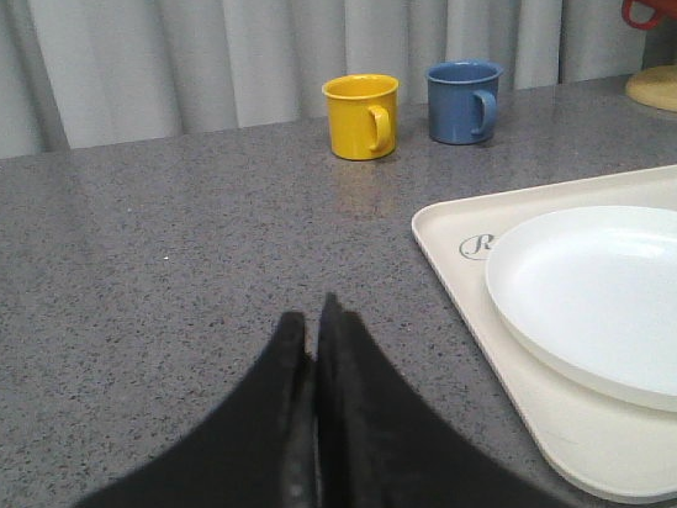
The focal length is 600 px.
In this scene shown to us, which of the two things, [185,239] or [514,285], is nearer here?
[514,285]

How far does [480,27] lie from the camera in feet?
2.297

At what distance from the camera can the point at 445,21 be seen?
2.319 feet

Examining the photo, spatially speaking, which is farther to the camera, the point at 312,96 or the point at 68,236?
the point at 312,96

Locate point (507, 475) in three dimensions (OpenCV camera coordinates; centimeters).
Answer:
(1.8, 2.4, 6.8)

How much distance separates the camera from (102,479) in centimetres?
29.7

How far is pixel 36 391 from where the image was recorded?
35.2 centimetres

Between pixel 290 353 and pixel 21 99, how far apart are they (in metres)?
0.684

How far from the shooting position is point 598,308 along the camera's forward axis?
373mm

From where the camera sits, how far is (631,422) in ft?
0.990

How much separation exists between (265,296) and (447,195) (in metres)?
0.199

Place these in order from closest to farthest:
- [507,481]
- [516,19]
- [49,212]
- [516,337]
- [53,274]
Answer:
[507,481]
[516,337]
[53,274]
[49,212]
[516,19]

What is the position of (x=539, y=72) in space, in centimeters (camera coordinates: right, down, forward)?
(24.8, -22.5, 74.5)

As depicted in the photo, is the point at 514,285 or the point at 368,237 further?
the point at 368,237

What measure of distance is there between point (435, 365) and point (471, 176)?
0.255 meters

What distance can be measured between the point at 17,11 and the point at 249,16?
24.6 cm

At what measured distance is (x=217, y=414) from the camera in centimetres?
8.1

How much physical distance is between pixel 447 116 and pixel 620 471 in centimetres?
40.3

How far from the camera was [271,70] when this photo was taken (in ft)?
2.259

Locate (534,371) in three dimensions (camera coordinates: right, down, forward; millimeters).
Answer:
(105, 63, 334)

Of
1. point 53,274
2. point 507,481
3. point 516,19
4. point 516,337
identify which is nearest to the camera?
point 507,481

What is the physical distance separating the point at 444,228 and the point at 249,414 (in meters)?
0.404

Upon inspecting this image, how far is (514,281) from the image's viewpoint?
1.307ft
